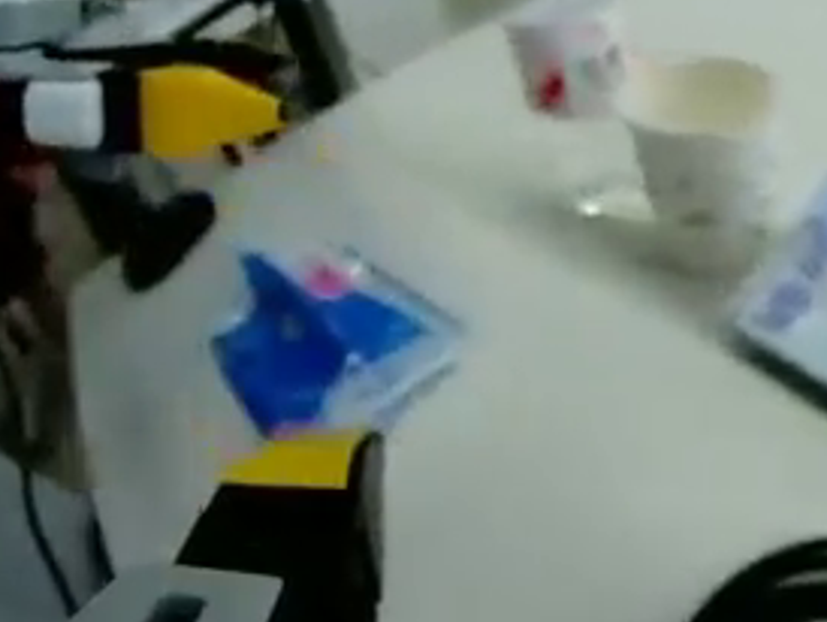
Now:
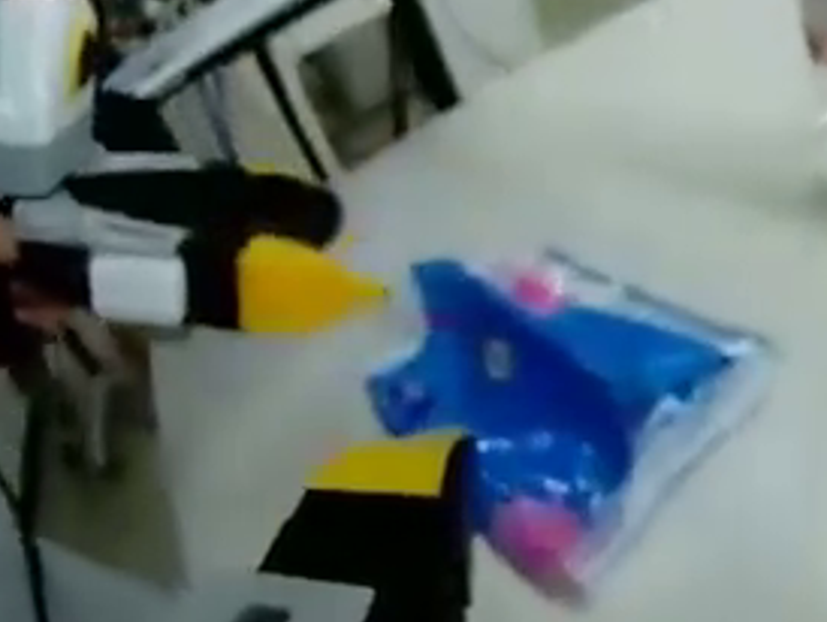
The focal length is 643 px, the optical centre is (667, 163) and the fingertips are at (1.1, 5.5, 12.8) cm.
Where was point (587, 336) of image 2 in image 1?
[346, 314]
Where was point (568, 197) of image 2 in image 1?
[372, 203]
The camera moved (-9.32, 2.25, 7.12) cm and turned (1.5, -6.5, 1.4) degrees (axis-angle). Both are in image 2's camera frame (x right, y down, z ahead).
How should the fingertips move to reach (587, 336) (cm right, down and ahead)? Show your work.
Same point in image 1: (346, 314)
Lens distortion: too large to triangulate
Depth by eye ≈ 21.2 cm
Right of the camera ≈ -2.7 cm
Down from the camera ≈ 5.9 cm
From the fingertips = (right, down, depth) − fingertips = (-2.7, 5.9, 21.2) − (1.1, 5.5, 12.8) = (-3.8, 0.4, 8.4) cm
Would the fingertips close on that exact spot? no
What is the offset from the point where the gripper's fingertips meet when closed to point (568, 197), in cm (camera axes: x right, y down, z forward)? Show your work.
Same point in image 1: (372, 203)
Lens distortion: too large to triangulate
Depth by eye ≈ 33.7 cm
Right of the camera = (x − centre x) × depth ÷ focal length = (568 − 667) × 33.7 ÷ 643 = -5.2 cm
Down from the camera = (y − centre y) × depth ÷ focal length = (197 − 163) × 33.7 ÷ 643 = 1.8 cm
From the fingertips = (right, down, depth) − fingertips = (-5.2, 1.8, 33.7) − (1.1, 5.5, 12.8) = (-6.3, -3.7, 20.9) cm
Would the fingertips close on that exact spot? no
